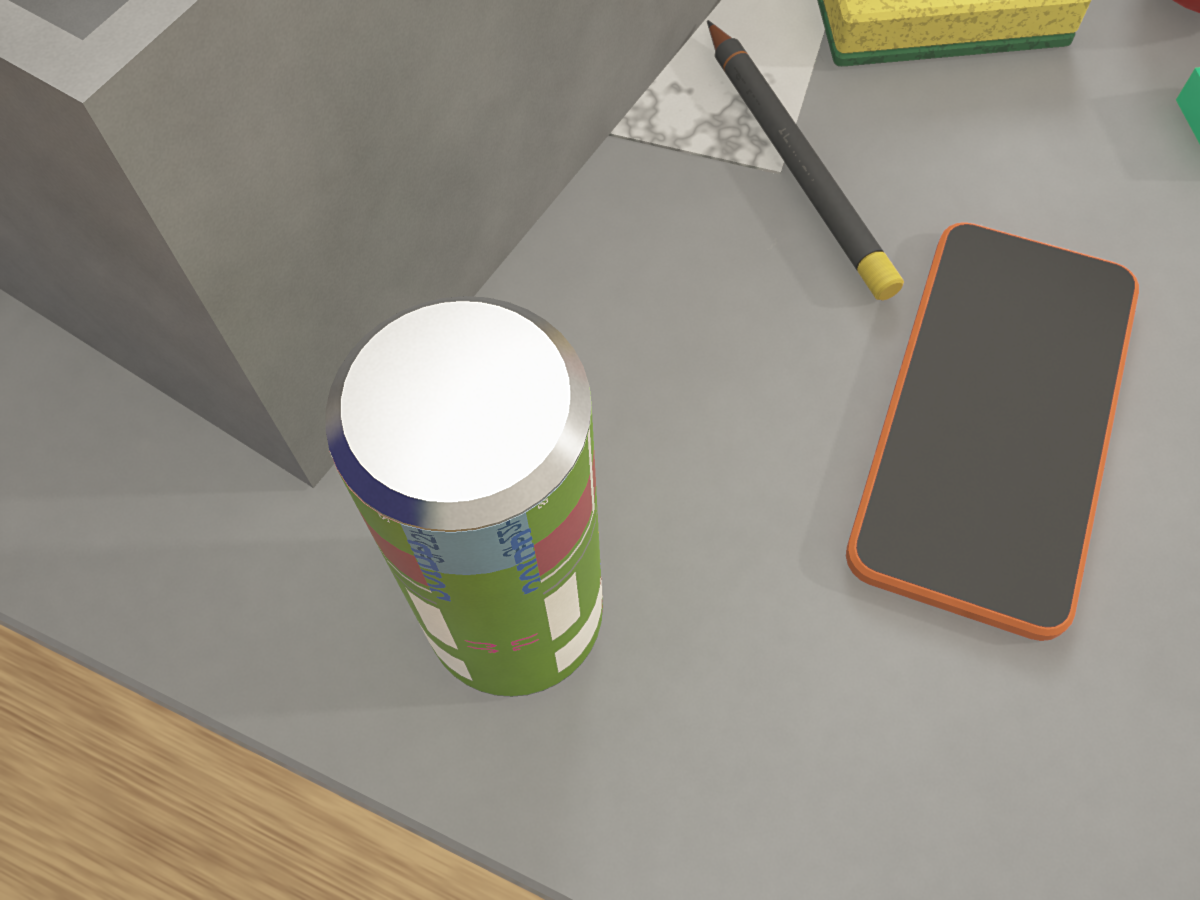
Width-wise, the phone at [998, 432] comes in at 68mm.
The camera is separated from the can by 210mm.
